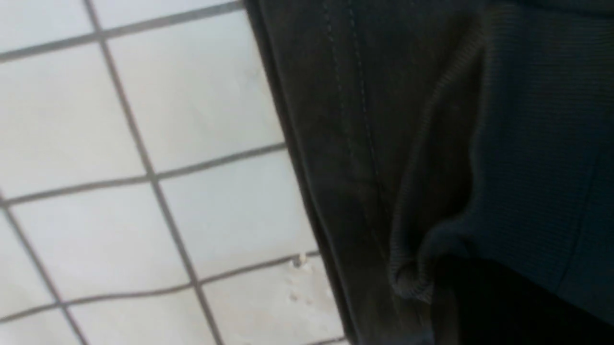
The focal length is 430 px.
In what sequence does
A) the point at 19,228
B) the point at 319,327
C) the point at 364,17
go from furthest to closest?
the point at 319,327 → the point at 19,228 → the point at 364,17

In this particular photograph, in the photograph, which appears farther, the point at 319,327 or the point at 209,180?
the point at 319,327

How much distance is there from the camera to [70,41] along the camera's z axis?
4.39 inches

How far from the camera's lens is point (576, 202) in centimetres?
12.8

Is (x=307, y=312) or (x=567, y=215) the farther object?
(x=307, y=312)

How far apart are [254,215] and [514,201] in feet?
0.257

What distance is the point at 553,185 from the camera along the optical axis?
12.7 cm

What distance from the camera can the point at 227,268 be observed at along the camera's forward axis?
0.472 ft

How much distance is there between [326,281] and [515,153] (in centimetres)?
7.2

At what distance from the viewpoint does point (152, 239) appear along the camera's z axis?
138mm

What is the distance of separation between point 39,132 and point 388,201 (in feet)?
0.337

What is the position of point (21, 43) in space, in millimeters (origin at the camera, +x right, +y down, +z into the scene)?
(-73, -34, 111)

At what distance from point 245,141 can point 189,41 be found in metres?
0.031

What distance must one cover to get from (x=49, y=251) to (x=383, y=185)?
0.351 ft

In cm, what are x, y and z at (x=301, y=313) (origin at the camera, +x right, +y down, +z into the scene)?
(-0.3, 4.8, 15.3)

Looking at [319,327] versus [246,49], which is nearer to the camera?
[246,49]

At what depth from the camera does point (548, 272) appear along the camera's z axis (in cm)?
13.2

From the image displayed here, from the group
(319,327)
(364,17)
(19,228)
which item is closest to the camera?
(364,17)

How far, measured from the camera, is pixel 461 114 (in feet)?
0.407

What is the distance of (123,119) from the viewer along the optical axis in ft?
0.397

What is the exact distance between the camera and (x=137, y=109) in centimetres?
12.0

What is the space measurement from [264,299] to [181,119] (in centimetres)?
6.8

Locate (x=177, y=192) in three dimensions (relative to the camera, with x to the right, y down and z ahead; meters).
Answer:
(-0.040, 0.004, 0.131)
